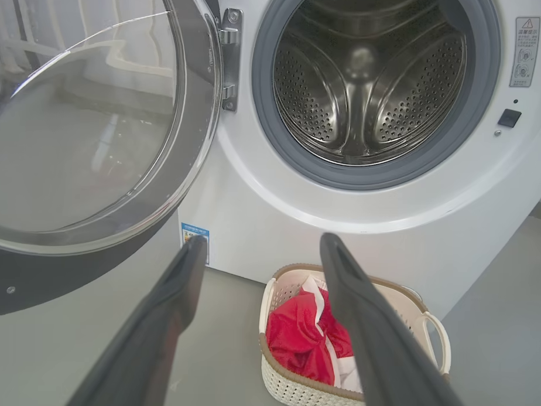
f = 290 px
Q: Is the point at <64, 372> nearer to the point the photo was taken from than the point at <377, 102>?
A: Yes
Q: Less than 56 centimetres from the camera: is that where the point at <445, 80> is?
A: No
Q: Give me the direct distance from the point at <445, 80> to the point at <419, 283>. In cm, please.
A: 49.2 centimetres
